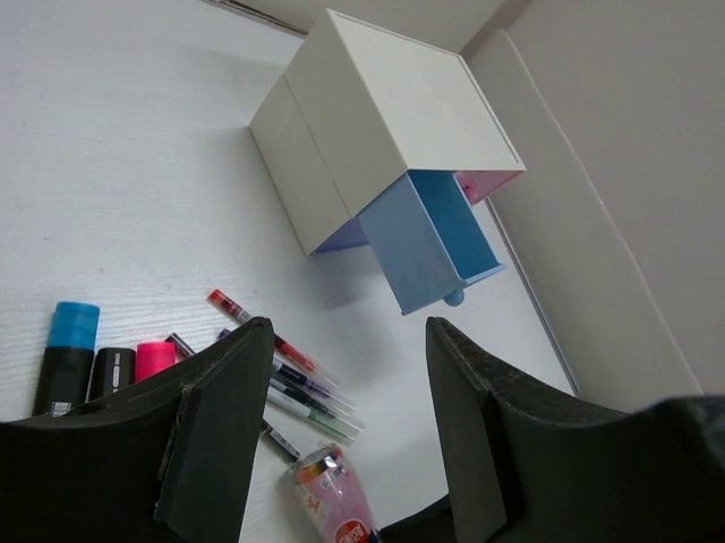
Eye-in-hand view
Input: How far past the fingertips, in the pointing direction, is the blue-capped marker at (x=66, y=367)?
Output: 1.9 inches
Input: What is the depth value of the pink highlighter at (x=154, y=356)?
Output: 12.3 inches
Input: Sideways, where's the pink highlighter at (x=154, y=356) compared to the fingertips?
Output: Left by 5.7 inches
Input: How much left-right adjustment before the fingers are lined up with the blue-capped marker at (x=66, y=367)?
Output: Left by 7.2 inches
